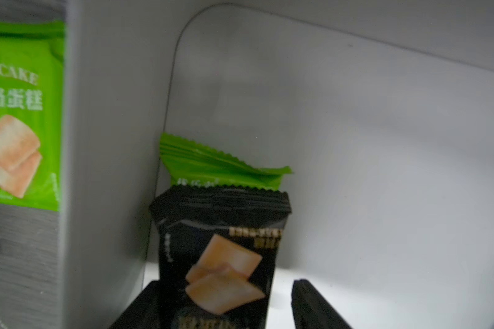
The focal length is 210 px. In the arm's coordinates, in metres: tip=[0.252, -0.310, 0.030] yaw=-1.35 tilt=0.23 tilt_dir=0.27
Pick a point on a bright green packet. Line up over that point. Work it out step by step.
Bright green packet: pixel (6, 58)
Spot straight below the gripper: (222, 273)
Offset right in the image ≈ -0.080 m
Offset up in the image ≈ 0.094 m
Image right, in the arm's axes = (cos(yaw), sin(yaw)) = (cos(-1.35), sin(-1.35)) = (0.219, -0.976)
Image up, in the arm's axes = (-sin(yaw), cos(yaw)) = (0.976, 0.219)
Move = offset right × image right + offset up × image up = -0.080 × (0.219, -0.976) + 0.094 × (0.976, 0.219) = (0.074, 0.099) m
New position = tip + move = (0.252, -0.310) + (0.074, 0.099) = (0.326, -0.211) m
Length of the move = √(0.074² + 0.099²) = 0.124 m
Lined up to begin with (within 0.02 m)? 0.124 ≥ 0.02, so no
